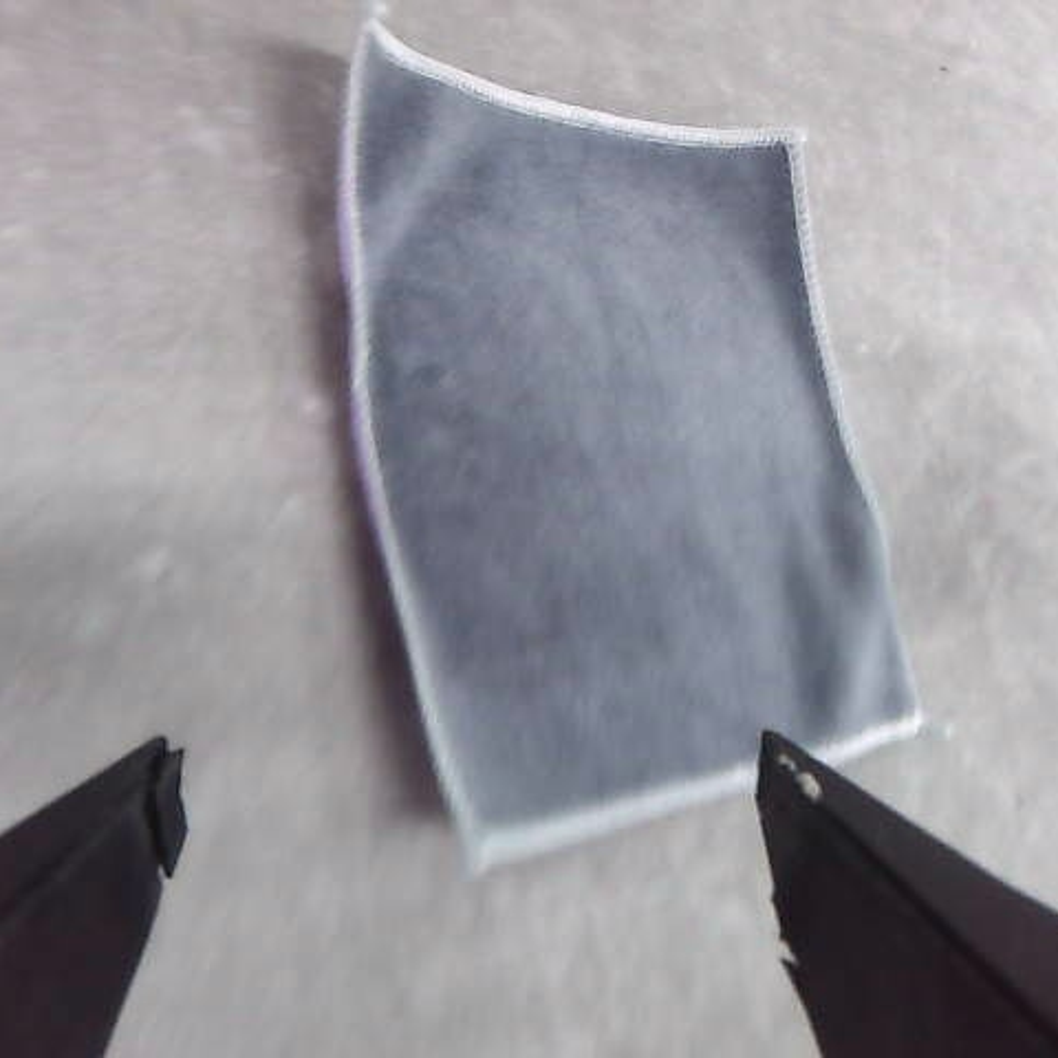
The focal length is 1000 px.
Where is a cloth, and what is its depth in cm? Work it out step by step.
Position in the image: (627, 523)
Opposite edges: (540, 100), (684, 802)
Span in the image = √((684 - 540)² + (802 - 100)²) = 717 px
True span ≈ 26.2 cm
Depth = focal length · true span / span in the image = 1000 · 26.2 / 717 = 36.5 cm
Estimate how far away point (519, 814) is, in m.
0.286
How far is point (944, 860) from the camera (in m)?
0.097
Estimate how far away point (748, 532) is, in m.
0.372
